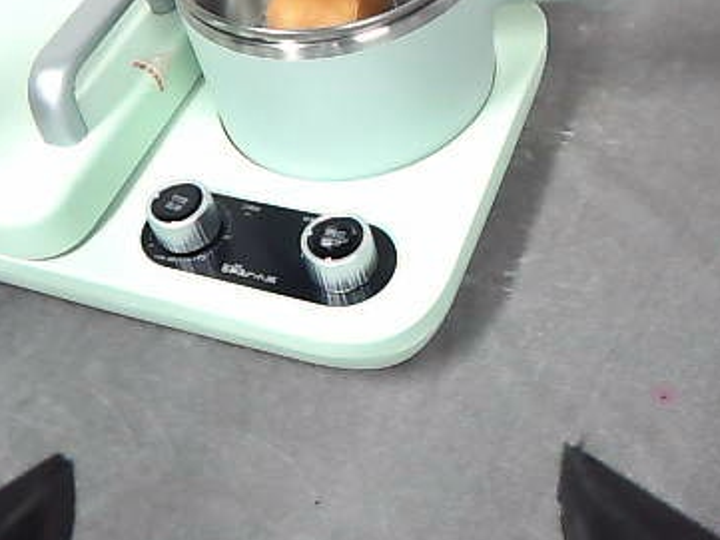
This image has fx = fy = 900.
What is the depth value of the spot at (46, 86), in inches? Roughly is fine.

17

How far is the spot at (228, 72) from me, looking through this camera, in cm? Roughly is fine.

42

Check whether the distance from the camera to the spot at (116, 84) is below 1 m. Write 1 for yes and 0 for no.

1

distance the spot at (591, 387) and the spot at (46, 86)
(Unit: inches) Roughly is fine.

12

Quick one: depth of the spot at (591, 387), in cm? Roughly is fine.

42

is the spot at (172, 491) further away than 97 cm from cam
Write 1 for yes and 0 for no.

0

